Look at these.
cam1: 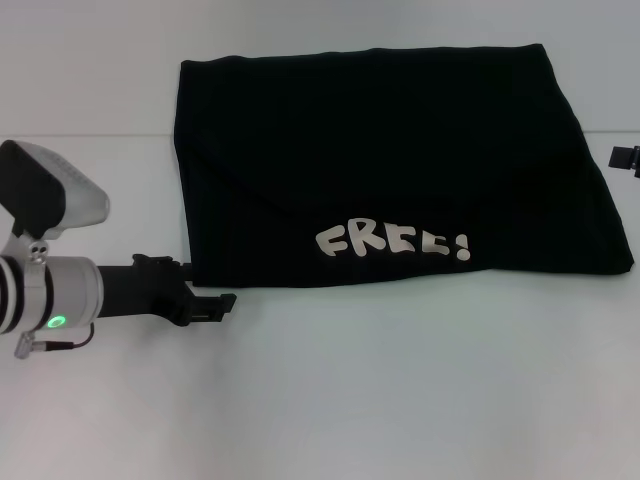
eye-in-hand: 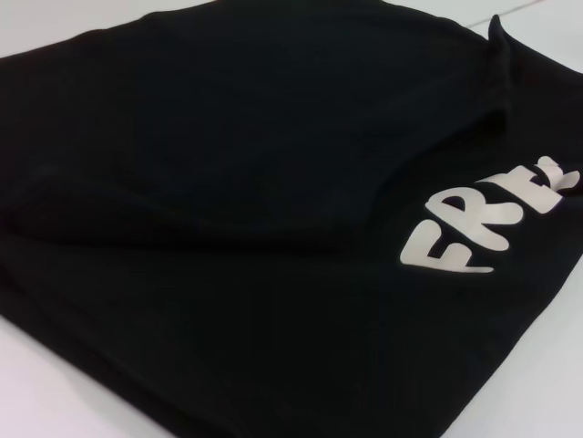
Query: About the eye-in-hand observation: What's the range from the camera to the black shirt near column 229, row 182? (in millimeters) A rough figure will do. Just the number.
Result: 337
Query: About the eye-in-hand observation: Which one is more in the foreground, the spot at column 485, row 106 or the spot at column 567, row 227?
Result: spot at column 567, row 227
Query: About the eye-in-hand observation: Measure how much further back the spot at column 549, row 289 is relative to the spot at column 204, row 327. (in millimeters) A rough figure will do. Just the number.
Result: 38
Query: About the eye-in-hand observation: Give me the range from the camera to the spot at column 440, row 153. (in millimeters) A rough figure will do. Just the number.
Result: 385
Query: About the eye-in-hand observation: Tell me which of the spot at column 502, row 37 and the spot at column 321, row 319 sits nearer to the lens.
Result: spot at column 321, row 319
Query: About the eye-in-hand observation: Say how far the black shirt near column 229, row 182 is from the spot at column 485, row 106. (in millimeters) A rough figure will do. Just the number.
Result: 229
